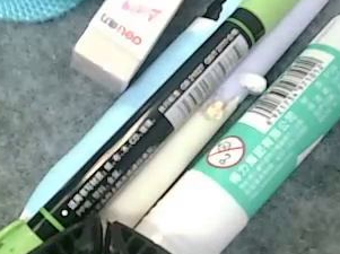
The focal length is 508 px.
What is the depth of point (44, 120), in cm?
13.4
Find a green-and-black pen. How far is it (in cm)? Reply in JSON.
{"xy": [187, 87], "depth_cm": 12.3}
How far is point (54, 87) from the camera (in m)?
0.135
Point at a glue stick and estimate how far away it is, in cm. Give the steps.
Position in the image: (266, 142)
Edge pixels: (241, 115), (298, 165)
Apparent size = √((298 - 241)² + (165 - 115)²) = 76 px
Physical size ≈ 1.9 cm
Distance = focal length · physical size / apparent size = 508 · 1.9 / 76 = 12.7 cm
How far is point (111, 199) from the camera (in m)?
0.125
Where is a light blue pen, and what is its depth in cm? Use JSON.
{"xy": [142, 96], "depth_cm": 12.7}
